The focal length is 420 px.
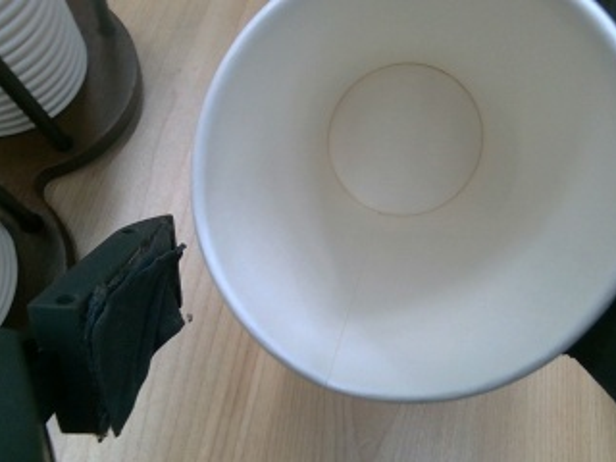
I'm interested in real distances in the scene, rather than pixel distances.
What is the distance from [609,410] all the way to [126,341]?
0.737 ft

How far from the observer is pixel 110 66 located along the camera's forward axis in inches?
7.83

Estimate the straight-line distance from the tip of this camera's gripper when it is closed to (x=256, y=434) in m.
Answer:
0.099

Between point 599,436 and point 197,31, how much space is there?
0.933 feet

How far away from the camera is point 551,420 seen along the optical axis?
0.190 meters

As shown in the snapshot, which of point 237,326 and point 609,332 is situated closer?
point 609,332

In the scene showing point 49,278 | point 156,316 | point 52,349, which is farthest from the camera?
point 49,278

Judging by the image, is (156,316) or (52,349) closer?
(52,349)

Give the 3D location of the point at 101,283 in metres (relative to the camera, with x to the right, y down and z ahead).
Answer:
(-0.034, 0.009, 0.068)

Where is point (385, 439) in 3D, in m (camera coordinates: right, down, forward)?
(0.033, 0.089, 0.177)

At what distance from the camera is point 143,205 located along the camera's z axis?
0.629 ft

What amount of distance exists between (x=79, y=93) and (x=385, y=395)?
0.188 metres

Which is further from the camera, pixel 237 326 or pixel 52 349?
pixel 237 326

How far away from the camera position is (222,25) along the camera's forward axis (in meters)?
0.229

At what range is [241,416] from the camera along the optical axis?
17.1cm

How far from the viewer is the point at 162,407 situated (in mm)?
167

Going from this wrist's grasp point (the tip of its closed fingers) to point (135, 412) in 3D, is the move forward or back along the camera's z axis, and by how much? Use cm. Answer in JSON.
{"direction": "forward", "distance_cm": 5.1}

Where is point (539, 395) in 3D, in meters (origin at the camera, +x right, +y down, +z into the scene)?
(0.109, 0.077, 0.193)

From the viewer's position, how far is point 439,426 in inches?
7.16

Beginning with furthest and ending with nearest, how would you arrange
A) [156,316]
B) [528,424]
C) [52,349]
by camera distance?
[528,424] → [156,316] → [52,349]

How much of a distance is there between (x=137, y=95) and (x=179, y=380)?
0.443 feet

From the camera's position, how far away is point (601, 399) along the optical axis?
0.648ft

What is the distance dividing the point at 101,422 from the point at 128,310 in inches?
0.72

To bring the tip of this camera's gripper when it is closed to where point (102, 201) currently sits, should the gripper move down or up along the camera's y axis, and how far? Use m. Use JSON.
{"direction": "up", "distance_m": 0.021}

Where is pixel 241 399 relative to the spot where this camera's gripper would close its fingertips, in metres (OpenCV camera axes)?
(-0.038, 0.062, 0.059)

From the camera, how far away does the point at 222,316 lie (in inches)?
7.15
